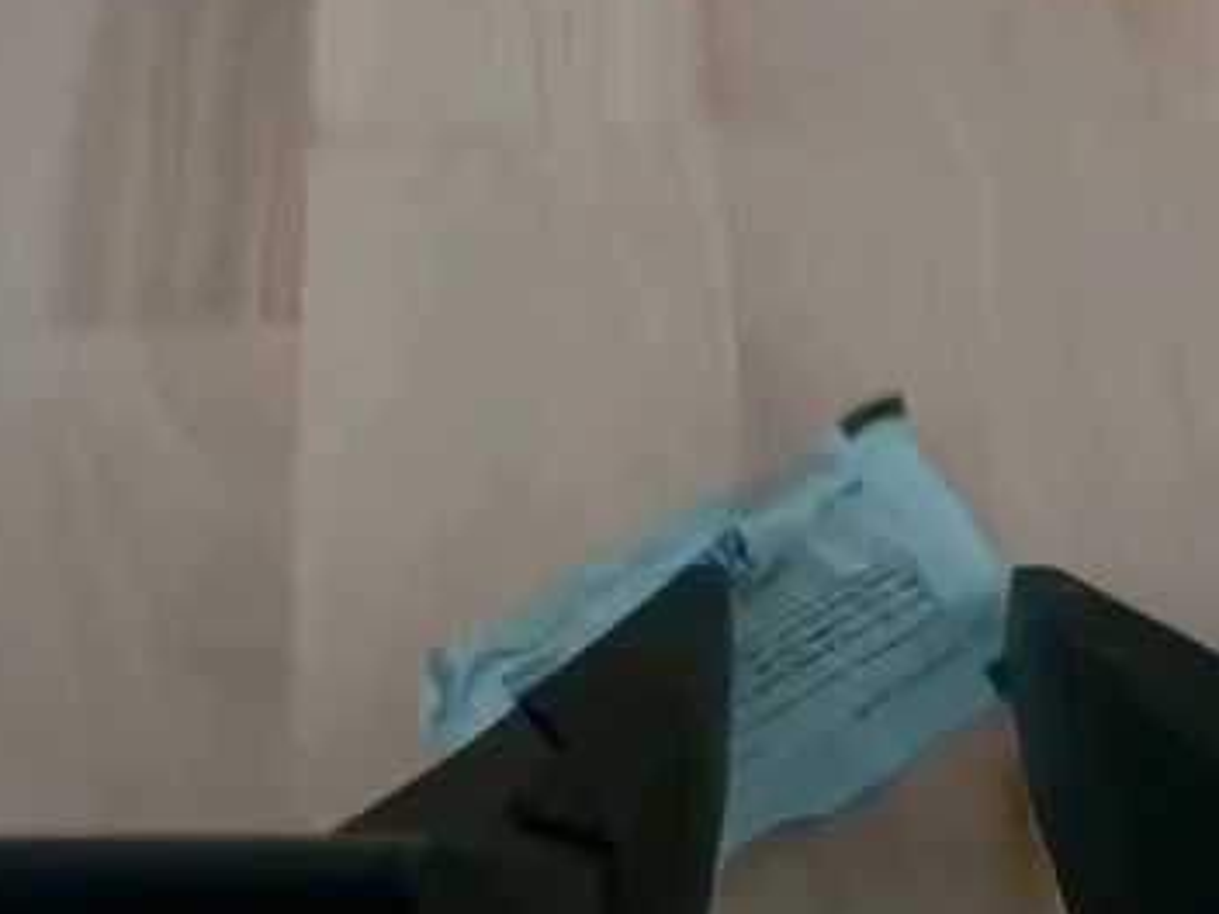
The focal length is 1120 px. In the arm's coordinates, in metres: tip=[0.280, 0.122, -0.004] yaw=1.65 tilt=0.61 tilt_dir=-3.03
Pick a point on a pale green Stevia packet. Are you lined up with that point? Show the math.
Pale green Stevia packet: at (760, 631)
Going straight down, the gripper lands at: (861, 611)
Offset right in the picture ≈ -0.010 m
Offset up in the picture ≈ -0.002 m
Picture right, in the arm's axes = (cos(yaw), sin(yaw)) = (cos(1.65), sin(1.65)) = (-0.079, 0.997)
Picture up, in the arm's axes = (-sin(yaw), cos(yaw)) = (-0.997, -0.079)
Move = offset right × picture right + offset up × picture up = -0.010 × (-0.079, 0.997) + (-0.002) × (-0.997, -0.079) = (0.003, -0.010) m
New position = tip + move = (0.280, 0.122) + (0.003, -0.010) = (0.283, 0.112) m
Distance to move = √(0.003² + (-0.010)²) = 0.010 m
Lined up (within 0.02 m)? 0.010 < 0.02, so yes
